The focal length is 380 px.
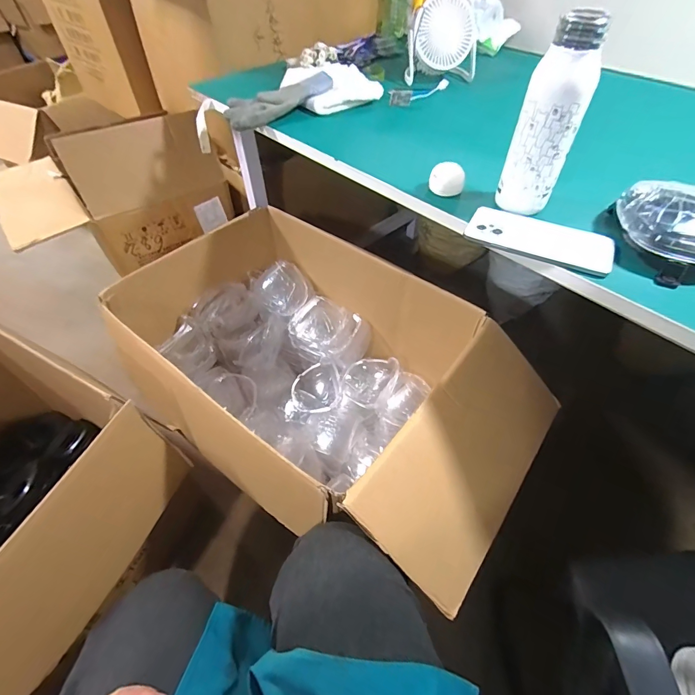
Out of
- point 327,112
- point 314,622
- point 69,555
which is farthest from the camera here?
point 327,112

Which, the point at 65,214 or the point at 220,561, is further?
the point at 65,214

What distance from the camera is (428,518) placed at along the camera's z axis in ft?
1.765

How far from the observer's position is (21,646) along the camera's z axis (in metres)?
0.497

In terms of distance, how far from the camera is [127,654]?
0.460 metres

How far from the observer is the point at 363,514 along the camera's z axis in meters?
0.489

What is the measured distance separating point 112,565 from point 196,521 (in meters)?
0.263

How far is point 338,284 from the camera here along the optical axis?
100.3 centimetres

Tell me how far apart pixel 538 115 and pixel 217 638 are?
75.4cm

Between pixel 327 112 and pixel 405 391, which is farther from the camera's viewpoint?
pixel 405 391

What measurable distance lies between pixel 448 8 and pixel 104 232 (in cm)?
91.2

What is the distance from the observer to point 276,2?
857 millimetres

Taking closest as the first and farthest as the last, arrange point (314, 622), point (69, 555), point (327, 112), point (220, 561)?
point (314, 622)
point (69, 555)
point (327, 112)
point (220, 561)

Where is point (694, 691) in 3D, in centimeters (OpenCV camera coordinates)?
(39.6, 39.4, 43.1)

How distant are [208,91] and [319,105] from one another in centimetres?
31.6

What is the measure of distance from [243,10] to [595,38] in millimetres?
794

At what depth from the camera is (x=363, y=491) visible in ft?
1.635

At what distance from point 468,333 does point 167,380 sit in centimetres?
55.5

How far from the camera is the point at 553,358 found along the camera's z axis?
130.8cm

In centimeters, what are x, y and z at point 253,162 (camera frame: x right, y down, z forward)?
(-24.1, -47.2, 96.0)

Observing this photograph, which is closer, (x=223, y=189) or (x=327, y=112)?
(x=327, y=112)

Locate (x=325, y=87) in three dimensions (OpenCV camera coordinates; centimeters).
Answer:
(-4.2, -49.8, 72.2)

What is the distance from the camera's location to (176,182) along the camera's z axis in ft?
3.165
